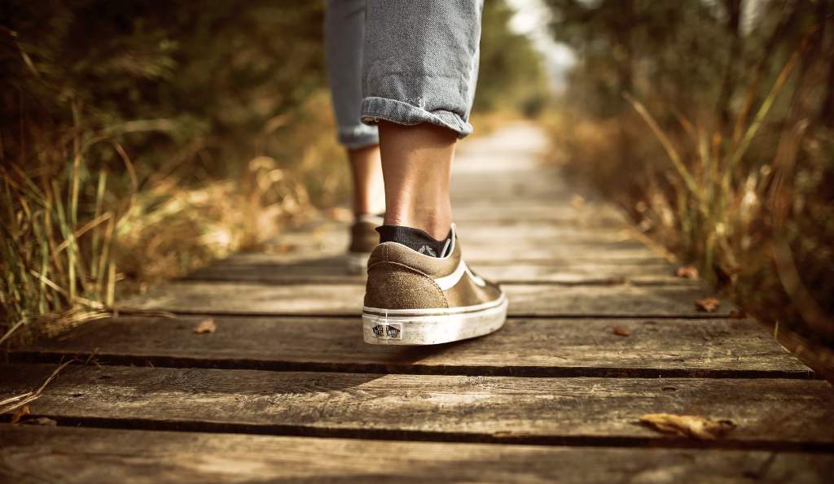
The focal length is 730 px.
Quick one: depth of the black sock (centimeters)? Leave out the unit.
77.3
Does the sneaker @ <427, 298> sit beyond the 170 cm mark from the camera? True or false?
False
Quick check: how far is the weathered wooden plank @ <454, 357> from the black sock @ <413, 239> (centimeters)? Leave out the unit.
13.1
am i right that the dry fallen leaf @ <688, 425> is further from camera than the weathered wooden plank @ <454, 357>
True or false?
False
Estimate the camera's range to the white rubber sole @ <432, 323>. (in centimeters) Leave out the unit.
73.4
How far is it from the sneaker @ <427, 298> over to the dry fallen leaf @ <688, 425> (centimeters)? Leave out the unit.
27.0
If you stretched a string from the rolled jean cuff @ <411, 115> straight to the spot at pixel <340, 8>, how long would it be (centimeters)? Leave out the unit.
43.1
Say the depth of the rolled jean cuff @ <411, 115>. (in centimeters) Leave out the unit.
72.3
